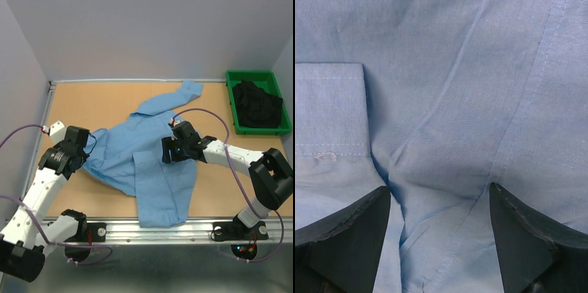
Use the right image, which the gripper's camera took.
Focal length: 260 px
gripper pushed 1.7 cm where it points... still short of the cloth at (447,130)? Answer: yes
